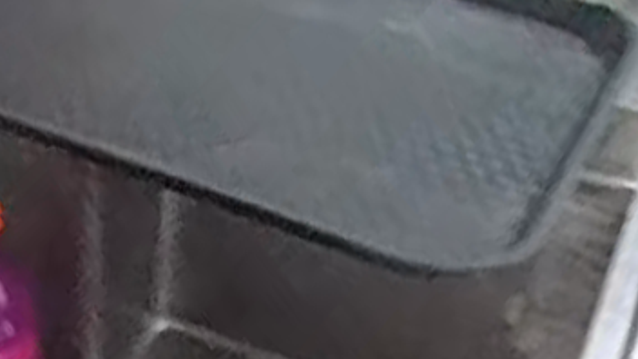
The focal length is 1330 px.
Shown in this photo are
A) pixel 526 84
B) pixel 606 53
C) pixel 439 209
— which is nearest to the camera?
pixel 439 209

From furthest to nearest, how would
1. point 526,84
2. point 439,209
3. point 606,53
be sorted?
point 606,53 > point 526,84 > point 439,209

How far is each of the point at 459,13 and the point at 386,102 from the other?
0.15m

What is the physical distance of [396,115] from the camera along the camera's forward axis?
784mm

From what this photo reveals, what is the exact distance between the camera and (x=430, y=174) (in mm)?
733

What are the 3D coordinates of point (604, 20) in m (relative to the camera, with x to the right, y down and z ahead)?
(0.195, -0.109, 0.946)

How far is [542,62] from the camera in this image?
0.87 m

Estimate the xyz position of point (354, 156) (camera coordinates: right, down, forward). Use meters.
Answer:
(0.020, -0.013, 0.753)

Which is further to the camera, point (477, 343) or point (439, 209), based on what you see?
point (477, 343)

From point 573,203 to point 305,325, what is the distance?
8.84 inches

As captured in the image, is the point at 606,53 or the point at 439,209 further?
the point at 606,53

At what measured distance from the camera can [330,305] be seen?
2.997ft

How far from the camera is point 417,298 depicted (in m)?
0.88

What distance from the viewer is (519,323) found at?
0.87 meters

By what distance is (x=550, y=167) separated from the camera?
0.75 m

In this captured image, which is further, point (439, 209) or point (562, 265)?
point (562, 265)

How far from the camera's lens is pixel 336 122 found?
2.575ft

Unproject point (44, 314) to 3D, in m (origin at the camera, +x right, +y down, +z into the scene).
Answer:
(-0.178, 0.087, 0.845)

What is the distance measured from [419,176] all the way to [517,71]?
5.44 inches

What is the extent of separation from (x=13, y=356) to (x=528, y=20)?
0.41m

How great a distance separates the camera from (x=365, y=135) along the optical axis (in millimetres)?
769

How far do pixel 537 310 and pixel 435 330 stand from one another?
68mm

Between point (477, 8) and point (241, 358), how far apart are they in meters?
0.29
